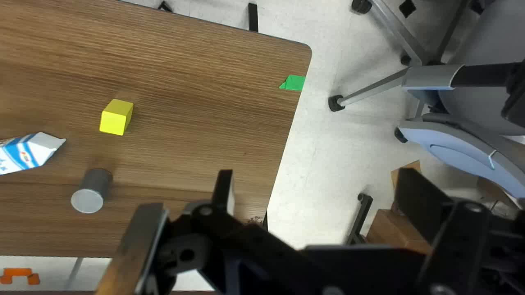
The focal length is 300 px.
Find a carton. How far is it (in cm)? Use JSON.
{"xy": [26, 153], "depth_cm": 40.8}
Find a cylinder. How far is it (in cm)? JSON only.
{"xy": [90, 191], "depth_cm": 42.9}
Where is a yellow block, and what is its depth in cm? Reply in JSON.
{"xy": [116, 117], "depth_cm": 38.6}
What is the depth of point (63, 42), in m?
0.398
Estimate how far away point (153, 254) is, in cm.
9.2
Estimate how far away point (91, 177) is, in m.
0.463
